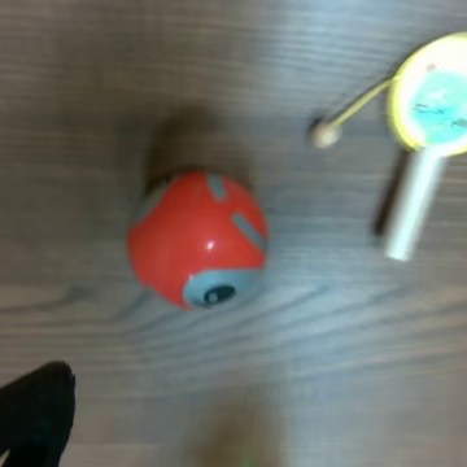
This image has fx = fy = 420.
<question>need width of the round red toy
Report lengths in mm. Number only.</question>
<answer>52</answer>
